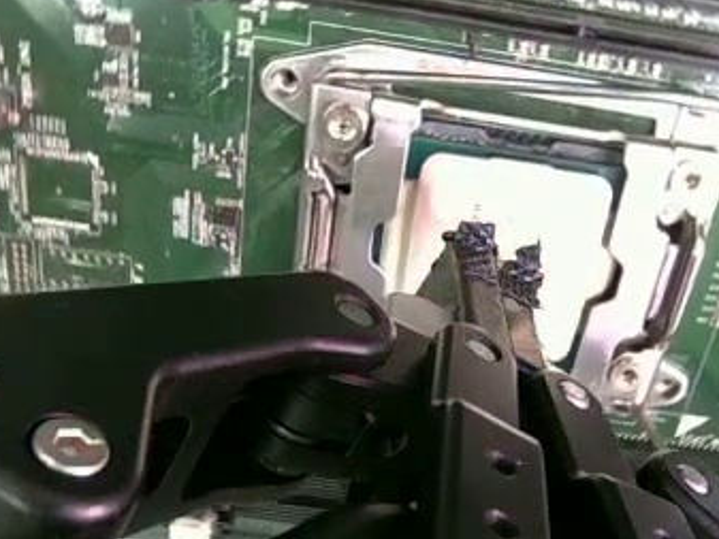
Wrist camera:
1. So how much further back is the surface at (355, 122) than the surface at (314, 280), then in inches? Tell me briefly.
Depth-wise, the surface at (355, 122) exceeds the surface at (314, 280) by 2in.
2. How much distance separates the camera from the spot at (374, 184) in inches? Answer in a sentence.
The photo places the spot at (374, 184) at a depth of 7in.
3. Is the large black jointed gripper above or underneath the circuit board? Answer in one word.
Above
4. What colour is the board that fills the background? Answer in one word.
Green
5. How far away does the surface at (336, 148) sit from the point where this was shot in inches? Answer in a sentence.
In camera coordinates, the surface at (336, 148) has a depth of 7in.
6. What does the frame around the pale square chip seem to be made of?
It seems to be made of silvery metal.
